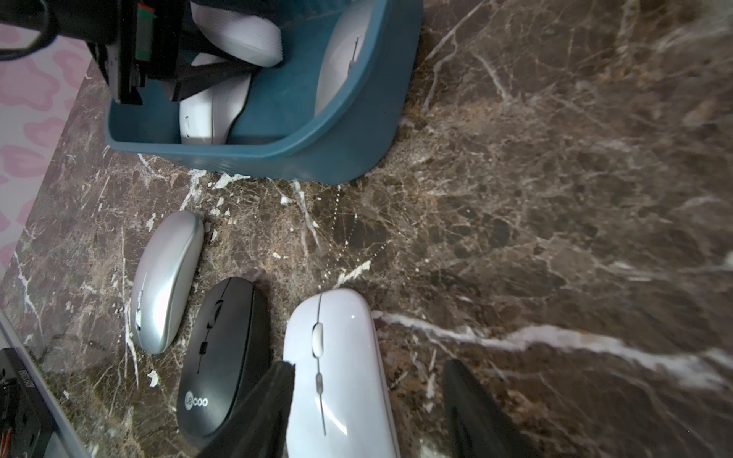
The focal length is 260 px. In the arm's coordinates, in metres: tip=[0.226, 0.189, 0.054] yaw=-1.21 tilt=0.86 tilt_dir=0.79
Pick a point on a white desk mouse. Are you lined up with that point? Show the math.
White desk mouse: pixel (336, 377)
Spot straight below the gripper: (402, 358)
Gap right in the picture ≈ -0.025 m
Gap up in the picture ≈ -0.007 m
Picture right, in the arm's axes = (cos(yaw), sin(yaw)) = (cos(-1.21), sin(-1.21)) = (0.353, -0.936)
Picture up, in the arm's axes = (-sin(yaw), cos(yaw)) = (0.936, 0.353)
Move = gap right × picture right + gap up × picture up = -0.025 × (0.353, -0.936) + (-0.007) × (0.936, 0.353) = (-0.015, 0.021) m
Goal = tip + move = (0.226, 0.189) + (-0.015, 0.021) = (0.211, 0.210) m
Length of the move = √((-0.015)² + 0.021²) = 0.026 m
Lined up (within 0.02 m)? 0.026 ≥ 0.02, so no
